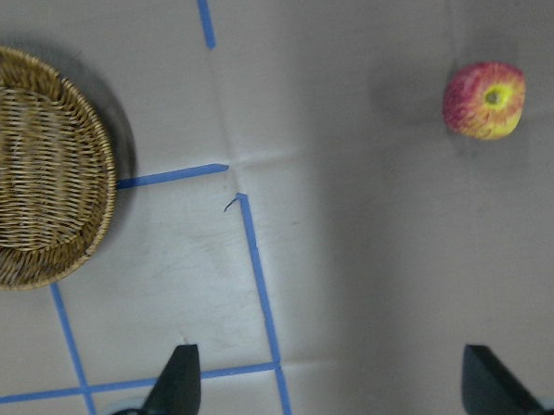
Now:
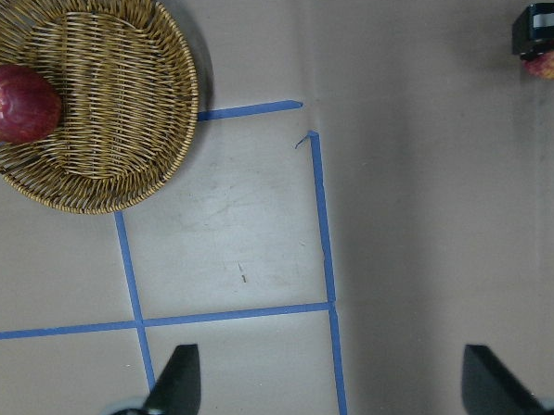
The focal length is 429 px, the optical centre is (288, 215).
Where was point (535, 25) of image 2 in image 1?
moved
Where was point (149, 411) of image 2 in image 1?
on the gripper
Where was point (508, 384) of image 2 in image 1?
on the gripper
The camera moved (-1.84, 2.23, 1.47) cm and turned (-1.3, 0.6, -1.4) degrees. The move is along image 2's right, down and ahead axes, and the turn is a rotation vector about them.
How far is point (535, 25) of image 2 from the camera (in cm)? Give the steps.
In image 1: it moved, so can't triangulate
Depth ~ 32.8 cm
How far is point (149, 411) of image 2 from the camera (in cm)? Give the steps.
In image 1: it moves with the camera, so can't triangulate
Depth ~ 11.1 cm
